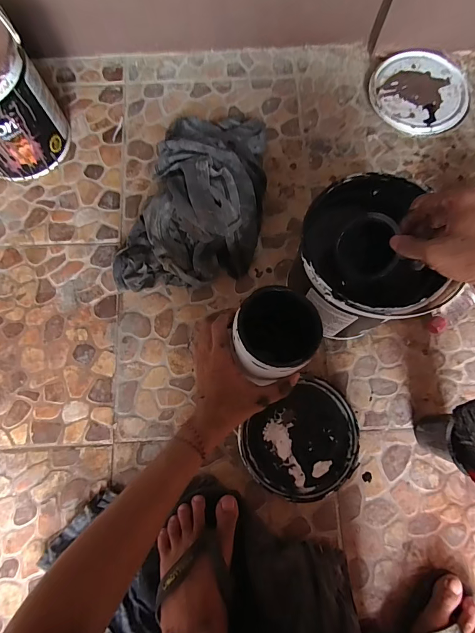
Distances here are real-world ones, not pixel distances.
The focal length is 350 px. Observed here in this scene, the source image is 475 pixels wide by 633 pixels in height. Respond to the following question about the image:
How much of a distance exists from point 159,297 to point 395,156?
50.1 cm

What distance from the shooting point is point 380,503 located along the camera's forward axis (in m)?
0.51

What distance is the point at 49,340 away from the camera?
1.863 feet

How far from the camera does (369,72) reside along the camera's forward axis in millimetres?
683

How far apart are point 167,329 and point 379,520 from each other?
425 mm

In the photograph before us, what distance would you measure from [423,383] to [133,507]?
454 mm

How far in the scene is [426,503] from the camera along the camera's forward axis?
512 mm

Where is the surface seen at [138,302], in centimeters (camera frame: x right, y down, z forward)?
(-16.4, -2.3, 58.4)

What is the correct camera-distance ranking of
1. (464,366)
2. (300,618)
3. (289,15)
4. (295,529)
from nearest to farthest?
(300,618) < (295,529) < (464,366) < (289,15)

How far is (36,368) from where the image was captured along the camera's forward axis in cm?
55.6

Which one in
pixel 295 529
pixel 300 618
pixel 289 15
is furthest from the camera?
pixel 289 15

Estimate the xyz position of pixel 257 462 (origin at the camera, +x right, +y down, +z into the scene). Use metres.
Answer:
(0.030, 0.216, 0.519)

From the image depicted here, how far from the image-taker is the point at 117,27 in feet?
2.15

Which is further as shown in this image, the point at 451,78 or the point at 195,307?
the point at 451,78

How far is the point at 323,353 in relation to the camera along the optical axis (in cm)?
56.6

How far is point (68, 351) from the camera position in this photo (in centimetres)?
56.5

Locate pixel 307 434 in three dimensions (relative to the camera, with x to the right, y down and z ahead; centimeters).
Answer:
(10.6, 17.8, 53.3)

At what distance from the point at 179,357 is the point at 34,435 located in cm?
24.7

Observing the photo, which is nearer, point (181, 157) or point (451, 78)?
point (181, 157)

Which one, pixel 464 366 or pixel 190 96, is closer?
pixel 464 366

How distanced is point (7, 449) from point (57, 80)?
0.67 metres

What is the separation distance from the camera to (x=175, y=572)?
1.447ft

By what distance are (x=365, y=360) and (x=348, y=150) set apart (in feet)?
1.27
